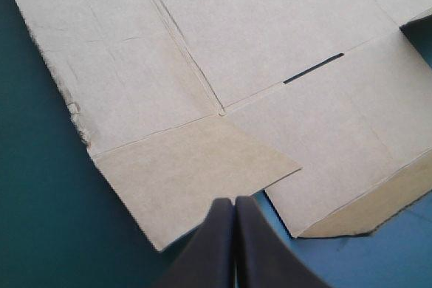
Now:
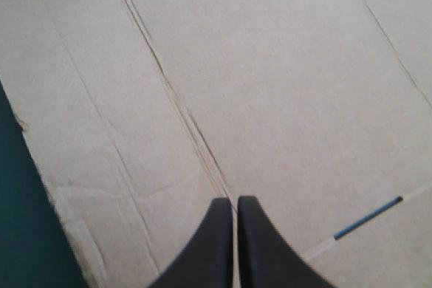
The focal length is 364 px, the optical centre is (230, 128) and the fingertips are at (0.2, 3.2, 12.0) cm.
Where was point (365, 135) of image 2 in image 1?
[309, 10]
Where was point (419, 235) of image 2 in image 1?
[359, 80]
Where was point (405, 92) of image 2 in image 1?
out of view
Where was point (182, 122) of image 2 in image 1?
out of view
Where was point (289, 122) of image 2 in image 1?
[244, 1]
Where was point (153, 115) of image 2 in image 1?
out of view
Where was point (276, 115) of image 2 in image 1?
out of view
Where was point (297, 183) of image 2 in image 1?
[251, 45]
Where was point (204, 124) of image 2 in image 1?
[169, 2]
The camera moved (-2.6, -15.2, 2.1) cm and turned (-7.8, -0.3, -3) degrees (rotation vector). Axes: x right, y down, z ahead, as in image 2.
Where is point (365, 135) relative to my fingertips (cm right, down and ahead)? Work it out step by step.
In image 1: (309, 10)
Lens distortion: small
With the camera's turn undone = (309, 10) rotated by (7.8, 0.3, 3) degrees = (323, -43)
Shift in y = -43 - 135 = -178 px
Pixels from centre = -43 - 128 = -171 px
Depth = (focal length * move down - pixels from centre * move ahead) / shift = (364 * (-15.2) - (-171) * 2.1) / (-178) = (-5532.8 - (-359.1)) / (-178) = -5173.7 / (-178) = 29.1 cm
Right of the camera = (x - centre x) * depth / focal length = (365 - 230) * 29.1 / 364 = 10.8 cm
Down from the camera = (y - centre y) * depth / focal length = (135 - 128) * 29.1 / 364 = 0.6 cm
From the fingertips = (right, down, depth) - fingertips = (10.8, 0.6, 29.1) - (0.2, 3.2, 12.0) = (10.6, -2.6, 17.1) cm
Between the fingers? no
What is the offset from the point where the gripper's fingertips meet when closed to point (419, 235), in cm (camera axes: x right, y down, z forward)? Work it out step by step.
In image 1: (359, 80)
Lens distortion: small
With the camera's turn undone = (359, 80) rotated by (7.8, 0.3, 3) degrees = (368, 35)
Shift in y = 35 - 235 = -200 px
Pixels from centre = 35 - 128 = -93 px
Depth = (focal length * move down - pixels from centre * move ahead) / shift = (364 * (-15.2) - (-93) * 2.1) / (-200) = (-5532.8 - (-195.3)) / (-200) = -5337.5 / (-200) = 26.7 cm
Right of the camera: about 13.6 cm
Down from the camera: about 7.8 cm
From the fingertips = (right, down, depth) - fingertips = (13.6, 7.8, 26.7) - (0.2, 3.2, 12.0) = (13.4, 4.6, 14.7) cm
Between the fingers? no
